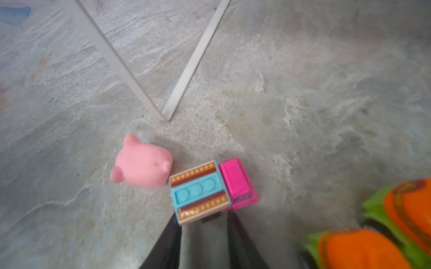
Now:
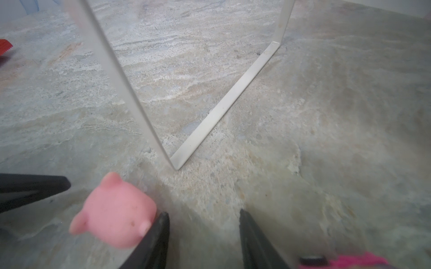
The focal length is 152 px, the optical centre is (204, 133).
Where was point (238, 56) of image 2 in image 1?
[197, 17]
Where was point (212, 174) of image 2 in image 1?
[196, 114]
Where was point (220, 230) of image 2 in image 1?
[211, 148]
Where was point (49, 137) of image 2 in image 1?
[57, 134]
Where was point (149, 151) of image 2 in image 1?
[142, 116]
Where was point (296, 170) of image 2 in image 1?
[261, 89]
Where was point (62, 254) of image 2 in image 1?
[99, 202]
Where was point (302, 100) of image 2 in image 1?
[259, 35]
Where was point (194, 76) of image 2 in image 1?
[163, 46]
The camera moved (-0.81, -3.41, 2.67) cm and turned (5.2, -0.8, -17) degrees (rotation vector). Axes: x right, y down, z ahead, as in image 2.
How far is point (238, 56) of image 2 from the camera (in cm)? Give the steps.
In image 1: (197, 17)
Lens distortion: small, but non-square pixels can throw off triangulation
Depth by eye ≈ 19.4 cm
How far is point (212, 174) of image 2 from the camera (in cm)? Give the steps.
In image 1: (196, 114)
Lens distortion: small
Without the rotation = (196, 114) rotated by (-5.2, 0.8, 17) degrees = (202, 127)
Shift in y = 127 − 174 = -47 px
Pixels from centre = 127 − 133 = -6 px
Depth = (focal length × move down − pixels from centre × move ahead) / shift = (152 × (-3.41) − (-6) × 2.67) / (-47) = (-518.32 − (-16.02)) / (-47) = -502.3 / (-47) = 10.7 cm
